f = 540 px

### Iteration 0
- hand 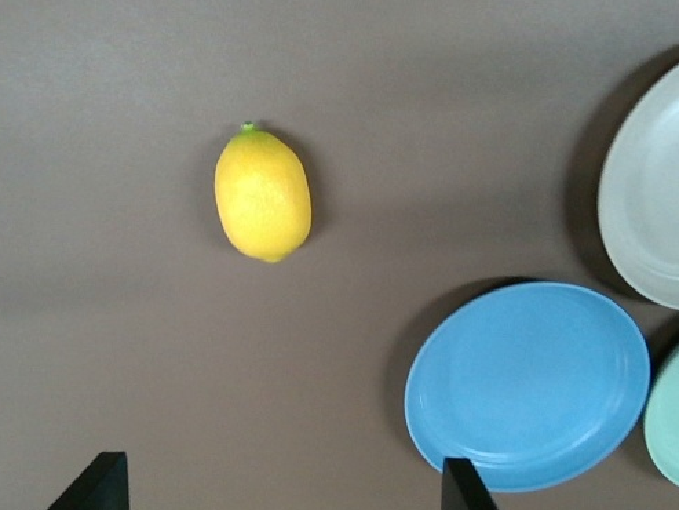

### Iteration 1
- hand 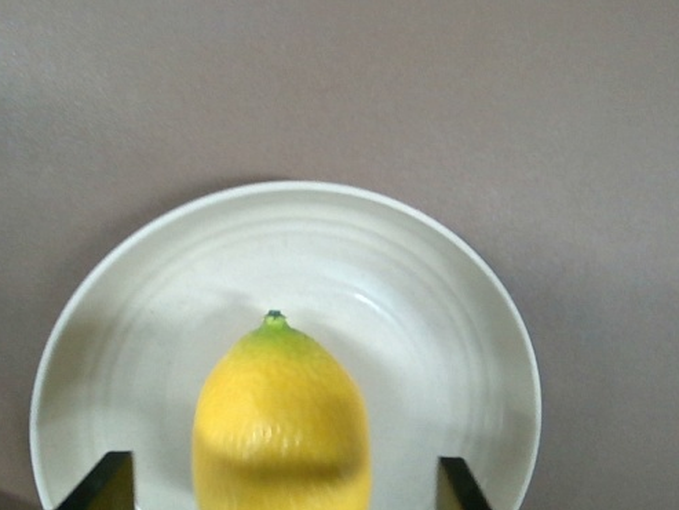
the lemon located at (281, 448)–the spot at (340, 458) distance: 19 millimeters.
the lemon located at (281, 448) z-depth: 158 millimeters.
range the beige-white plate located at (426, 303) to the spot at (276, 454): 88 millimeters.
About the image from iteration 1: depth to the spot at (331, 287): 212 millimeters.
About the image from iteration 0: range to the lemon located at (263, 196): 337 millimeters.
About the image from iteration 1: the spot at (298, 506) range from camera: 157 millimeters.
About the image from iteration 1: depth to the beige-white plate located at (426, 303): 215 millimeters.
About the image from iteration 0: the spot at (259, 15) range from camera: 359 millimeters.
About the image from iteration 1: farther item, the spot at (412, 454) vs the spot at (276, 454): The spot at (412, 454).
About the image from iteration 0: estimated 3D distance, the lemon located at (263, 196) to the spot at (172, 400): 220 millimeters.
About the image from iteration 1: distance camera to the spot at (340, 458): 163 millimeters.
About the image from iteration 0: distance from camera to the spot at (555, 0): 365 millimeters.
